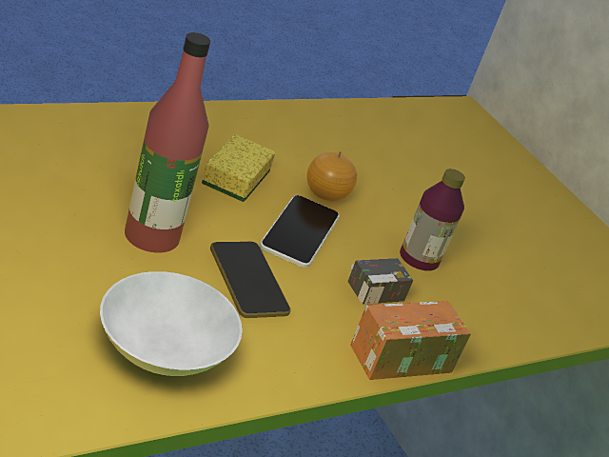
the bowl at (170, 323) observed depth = 1.25 m
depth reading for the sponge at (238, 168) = 1.51 m
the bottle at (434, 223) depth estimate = 1.45 m
